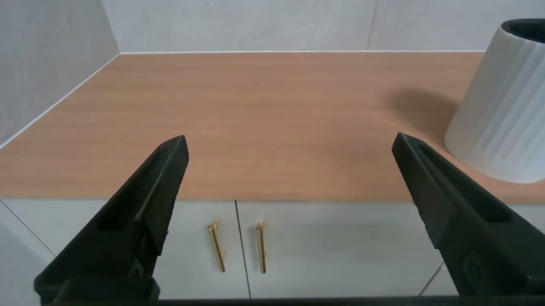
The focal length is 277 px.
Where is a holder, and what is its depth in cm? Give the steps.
Position in the image: (503, 102)
Opposite edges: (494, 34), (494, 178)
Size in pixels = 178 - 34 = 144 px
True size ≈ 21.2 cm
Distance from the camera = focal length * true size / size in pixels = 277 * 21.2 / 144 = 40.8 cm
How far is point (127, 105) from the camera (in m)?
0.613
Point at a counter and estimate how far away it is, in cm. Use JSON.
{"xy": [273, 119], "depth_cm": 56.1}
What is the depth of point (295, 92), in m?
0.654
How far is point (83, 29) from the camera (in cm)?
71.7
